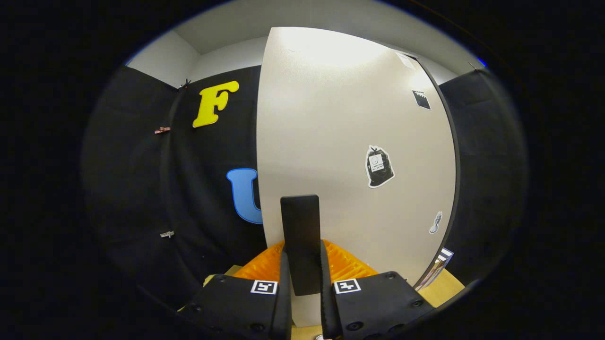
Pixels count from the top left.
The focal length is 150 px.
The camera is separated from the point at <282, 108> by 0.155 meters.
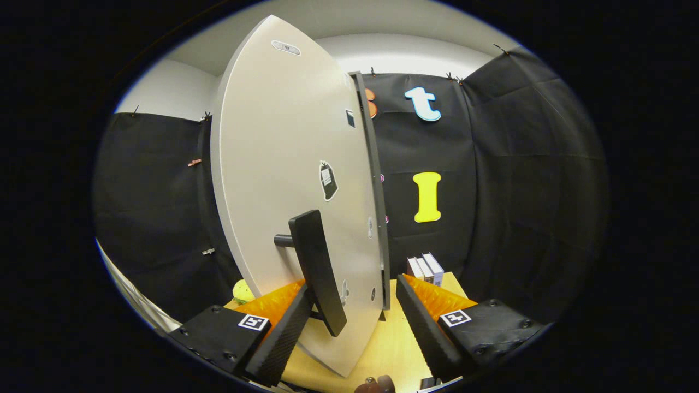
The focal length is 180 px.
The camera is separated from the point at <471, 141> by 0.822 meters.
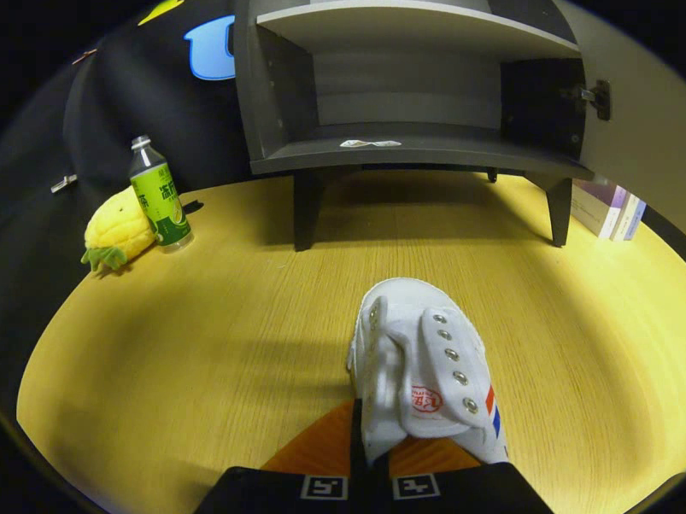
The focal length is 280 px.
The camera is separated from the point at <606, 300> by 0.196 meters.
